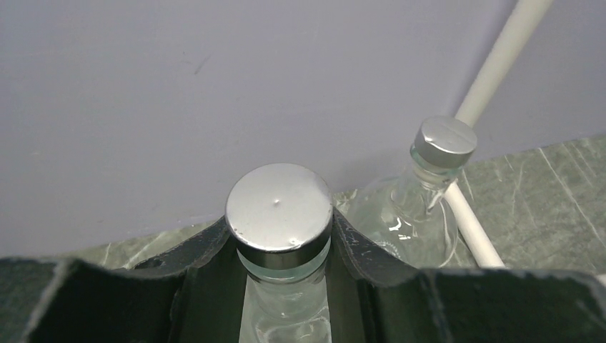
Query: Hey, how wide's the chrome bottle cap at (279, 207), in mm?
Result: 31 mm
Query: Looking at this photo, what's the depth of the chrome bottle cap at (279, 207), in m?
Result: 0.088 m
